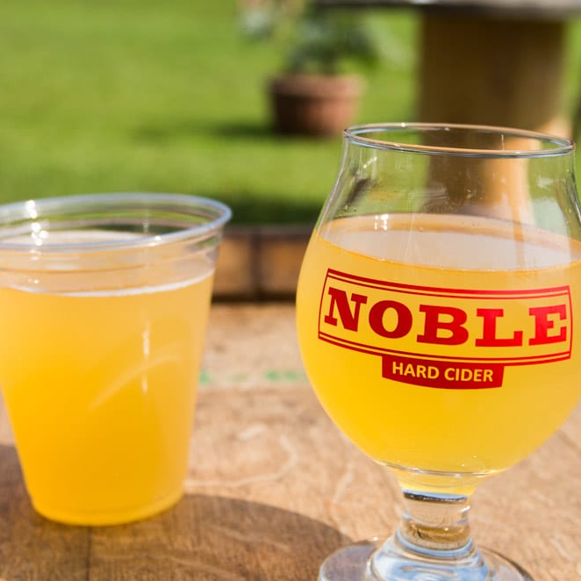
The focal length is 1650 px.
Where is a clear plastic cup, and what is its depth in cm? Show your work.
Pixel: (95, 342)
Edge pixels: (85, 197), (111, 522)
Span in pixels = √((111 − 85)² + (522 − 197)²) = 326 px
Actual span ≈ 10.3 cm
Distance = focal length × actual span / span in pixels = 1650 × 10.3 / 326 = 52.1 cm
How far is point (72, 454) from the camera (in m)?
0.525
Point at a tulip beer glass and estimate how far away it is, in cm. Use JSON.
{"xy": [444, 352], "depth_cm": 45.6}
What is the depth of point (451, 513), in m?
0.487
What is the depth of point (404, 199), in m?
0.471
